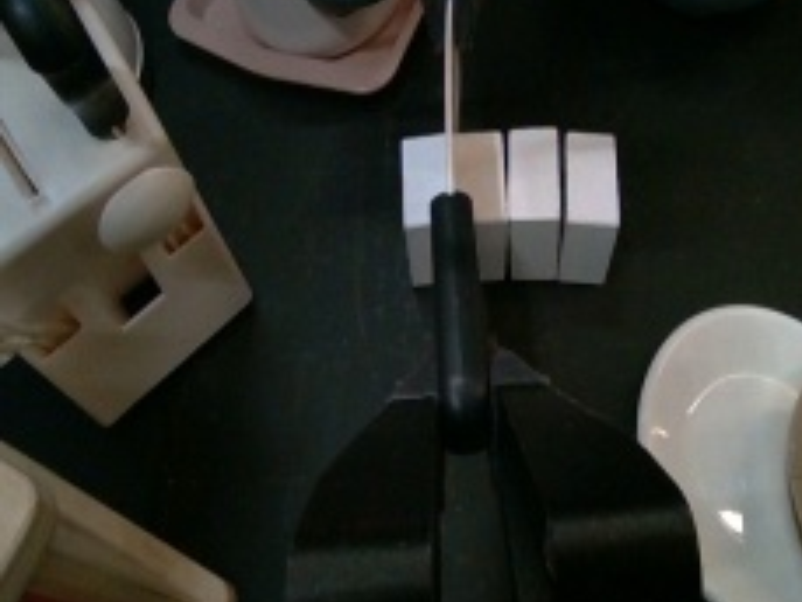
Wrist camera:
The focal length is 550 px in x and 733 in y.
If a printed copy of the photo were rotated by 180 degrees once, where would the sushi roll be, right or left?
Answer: left
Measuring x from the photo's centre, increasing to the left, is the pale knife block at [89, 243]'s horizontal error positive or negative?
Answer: positive
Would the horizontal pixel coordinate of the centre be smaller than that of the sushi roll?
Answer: yes
